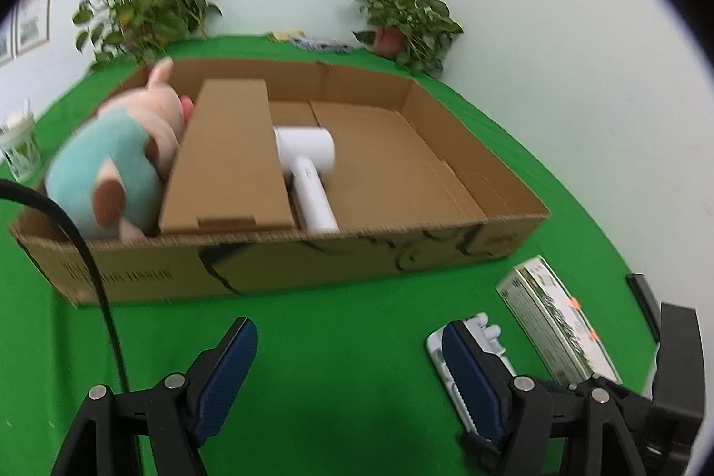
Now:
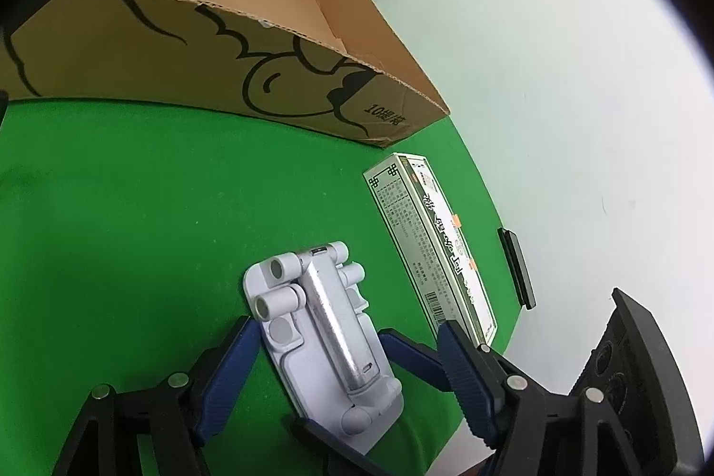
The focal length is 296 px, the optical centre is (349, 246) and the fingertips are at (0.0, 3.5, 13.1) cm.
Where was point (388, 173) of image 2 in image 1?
[513, 285]
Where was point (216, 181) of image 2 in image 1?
[393, 332]
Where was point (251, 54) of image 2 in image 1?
[396, 247]
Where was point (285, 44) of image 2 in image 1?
[418, 235]
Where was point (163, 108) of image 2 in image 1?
[339, 286]
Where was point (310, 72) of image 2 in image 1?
[439, 242]
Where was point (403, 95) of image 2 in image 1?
[509, 224]
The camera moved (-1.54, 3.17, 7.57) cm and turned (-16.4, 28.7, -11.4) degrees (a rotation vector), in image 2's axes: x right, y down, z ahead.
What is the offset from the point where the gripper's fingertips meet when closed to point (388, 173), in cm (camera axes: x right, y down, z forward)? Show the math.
Same point in image 1: (513, 285)
Lens distortion: too large to triangulate
Depth ≈ 22.7 cm
Right of the camera ≈ 3.1 cm
Down from the camera ≈ -5.8 cm
Offset = (right, down, depth) − fingertips = (3.1, -5.8, 22.7) − (0.0, 3.5, 13.1) = (3.1, -9.3, 9.6) cm
If I closed now, would that point be between the fingertips? no
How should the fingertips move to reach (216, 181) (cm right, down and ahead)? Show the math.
Same point in image 1: (393, 332)
Lens distortion: too large to triangulate
Depth ≈ 13.8 cm
Right of the camera ≈ -6.8 cm
Down from the camera ≈ -3.3 cm
Offset = (right, down, depth) − fingertips = (-6.8, -3.3, 13.8) − (0.0, 3.5, 13.1) = (-6.8, -6.8, 0.7) cm
If I closed now, would that point be between the fingertips? no
